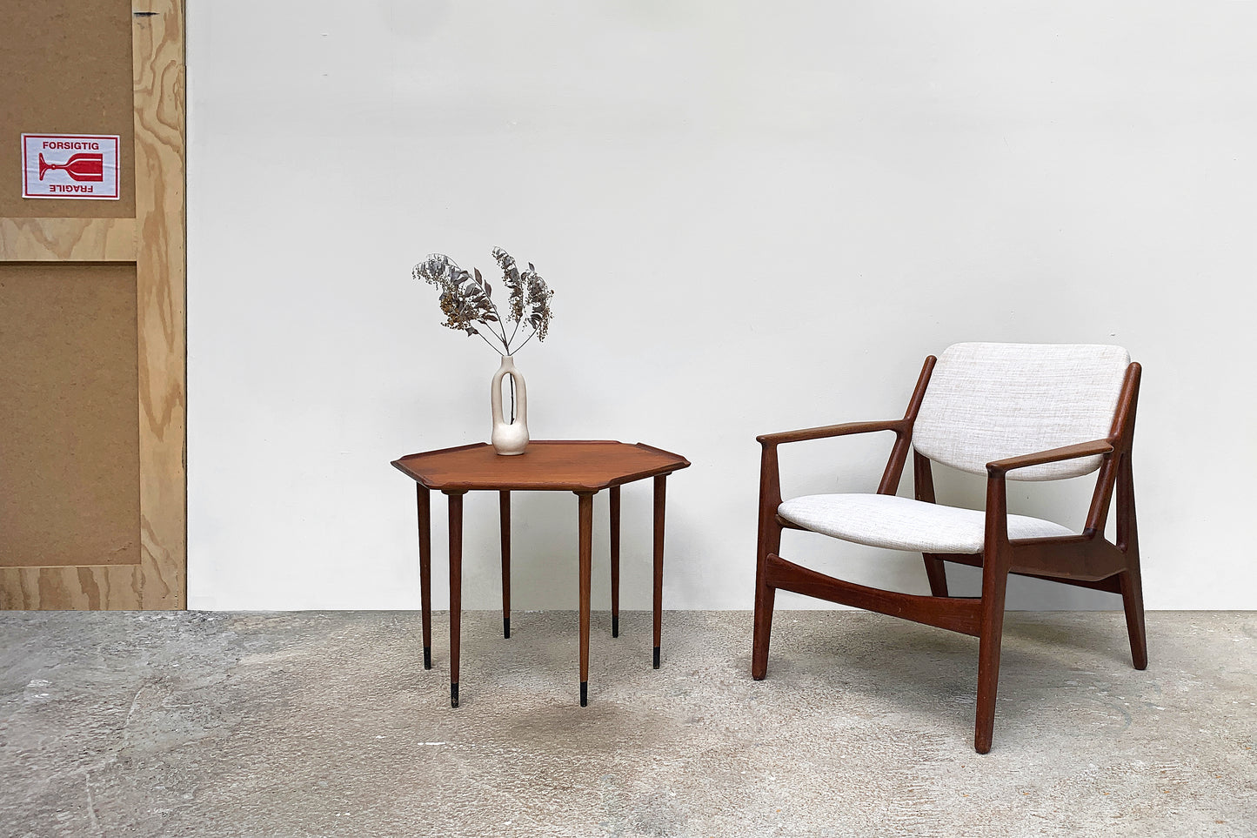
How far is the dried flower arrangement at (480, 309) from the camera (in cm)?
231.1
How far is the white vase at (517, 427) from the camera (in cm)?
236.3
